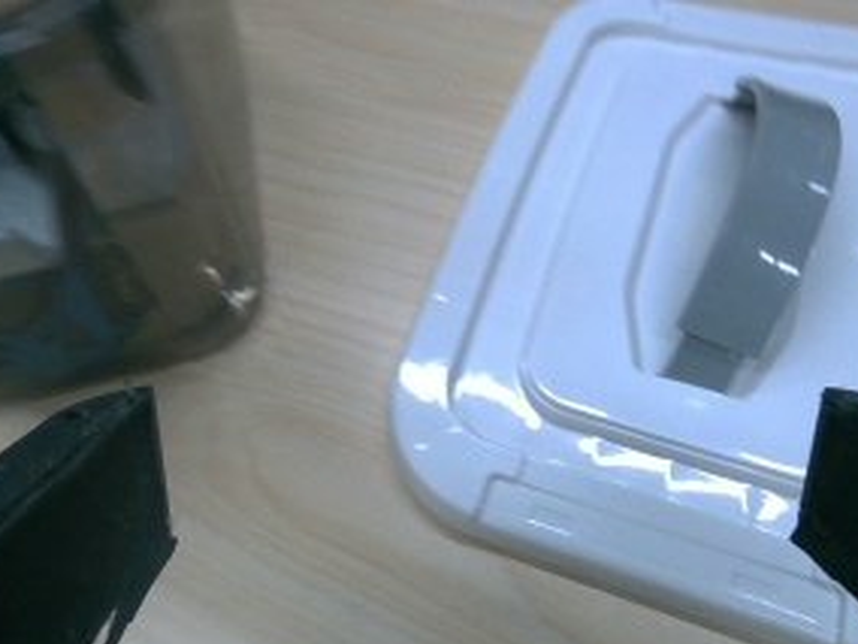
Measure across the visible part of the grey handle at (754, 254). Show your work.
Actual size ≈ 9.0 cm
Endpoints: (720, 392), (794, 99)
Size in pixels = √((794 - 720)² + (392 - 99)²) = 302 px
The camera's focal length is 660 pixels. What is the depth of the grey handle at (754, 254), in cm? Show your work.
Distance from the camera = focal length × actual size / size in pixels = 660 × 9.0 / 302 = 19.7 cm
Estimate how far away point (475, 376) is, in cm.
20.8
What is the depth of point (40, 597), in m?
0.063
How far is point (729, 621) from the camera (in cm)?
17.0
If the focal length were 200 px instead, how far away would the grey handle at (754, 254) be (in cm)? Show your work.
Distance from the camera = focal length × actual size / size in pixels = 200 × 9.0 / 302 = 6.0 cm
